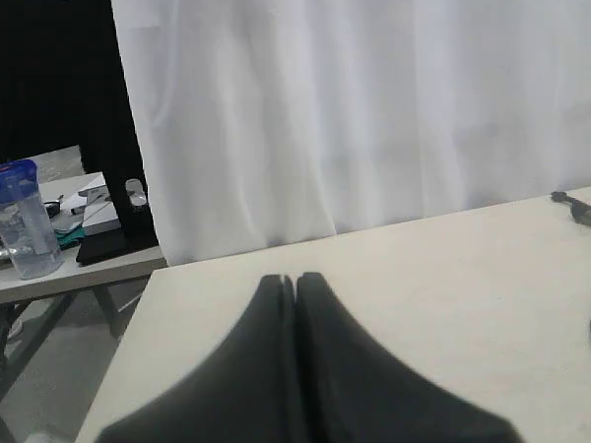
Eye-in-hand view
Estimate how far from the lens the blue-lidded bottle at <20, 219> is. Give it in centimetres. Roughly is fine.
86 cm
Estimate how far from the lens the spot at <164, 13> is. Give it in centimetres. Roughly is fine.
58 cm
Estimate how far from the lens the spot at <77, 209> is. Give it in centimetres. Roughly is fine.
115 cm
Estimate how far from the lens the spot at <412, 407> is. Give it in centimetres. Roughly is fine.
6 cm
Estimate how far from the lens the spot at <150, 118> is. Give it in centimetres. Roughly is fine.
64 cm
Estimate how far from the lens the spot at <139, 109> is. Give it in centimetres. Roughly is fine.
63 cm
